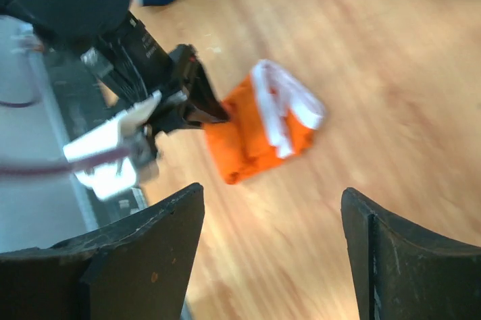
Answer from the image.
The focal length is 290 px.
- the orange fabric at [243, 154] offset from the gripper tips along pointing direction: 135 millimetres
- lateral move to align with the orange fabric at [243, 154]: Left 41 millimetres
